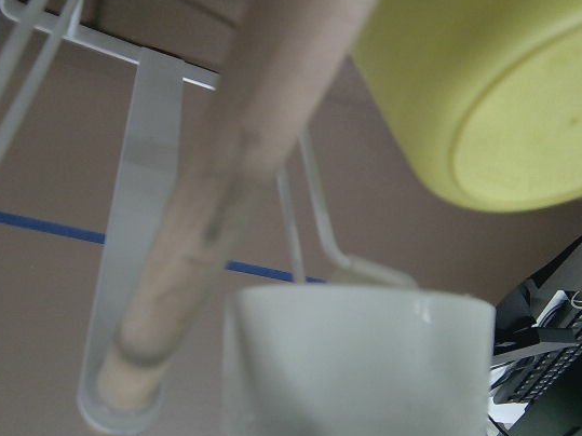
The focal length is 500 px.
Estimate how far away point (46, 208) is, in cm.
29.6
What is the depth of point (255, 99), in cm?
6.1
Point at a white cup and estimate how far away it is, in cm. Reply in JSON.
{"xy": [355, 398], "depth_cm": 9.3}
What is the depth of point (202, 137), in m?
0.068
